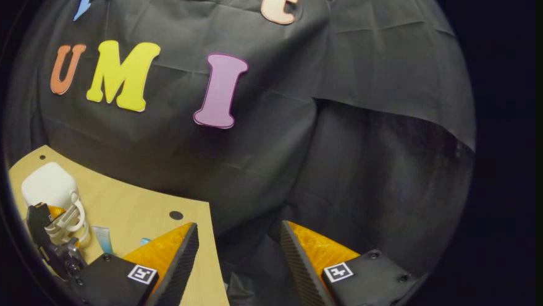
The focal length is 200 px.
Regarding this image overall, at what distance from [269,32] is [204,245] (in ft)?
3.21

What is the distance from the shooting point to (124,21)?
45.4 cm

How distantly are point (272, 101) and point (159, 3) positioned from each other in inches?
29.09

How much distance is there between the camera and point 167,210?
66.4 cm

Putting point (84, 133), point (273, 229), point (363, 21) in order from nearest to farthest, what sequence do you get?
point (84, 133), point (363, 21), point (273, 229)

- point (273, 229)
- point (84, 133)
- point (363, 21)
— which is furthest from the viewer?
point (273, 229)

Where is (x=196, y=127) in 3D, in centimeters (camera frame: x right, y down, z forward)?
(-29.4, -11.1, 72.0)

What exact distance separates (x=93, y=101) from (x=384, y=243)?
1341 mm

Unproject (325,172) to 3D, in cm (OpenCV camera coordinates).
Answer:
(25.6, 10.8, 90.0)

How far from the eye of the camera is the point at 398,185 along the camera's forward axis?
2.022ft

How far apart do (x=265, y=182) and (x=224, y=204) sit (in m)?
0.23

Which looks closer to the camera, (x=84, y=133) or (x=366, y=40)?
(x=84, y=133)

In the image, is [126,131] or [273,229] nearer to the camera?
[126,131]

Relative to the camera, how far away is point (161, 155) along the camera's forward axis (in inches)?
27.79

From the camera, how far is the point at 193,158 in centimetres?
76.4

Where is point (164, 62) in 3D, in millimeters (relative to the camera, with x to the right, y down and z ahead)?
(-401, -395, 594)

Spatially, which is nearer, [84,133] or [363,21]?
[84,133]

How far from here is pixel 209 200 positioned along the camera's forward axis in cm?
85.8

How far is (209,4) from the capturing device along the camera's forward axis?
572 millimetres

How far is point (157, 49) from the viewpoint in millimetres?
565

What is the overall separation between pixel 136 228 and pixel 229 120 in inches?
22.85

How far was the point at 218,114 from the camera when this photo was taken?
0.72m

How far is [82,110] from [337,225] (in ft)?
4.11
